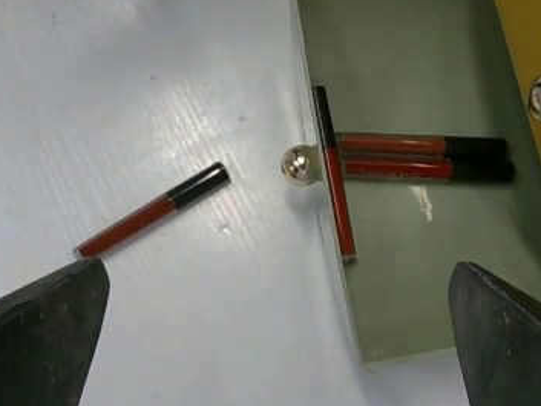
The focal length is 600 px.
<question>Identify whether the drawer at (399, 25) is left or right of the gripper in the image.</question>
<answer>right</answer>
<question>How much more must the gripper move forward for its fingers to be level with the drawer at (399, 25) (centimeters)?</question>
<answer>22.3</answer>
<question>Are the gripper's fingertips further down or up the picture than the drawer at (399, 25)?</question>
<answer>down</answer>
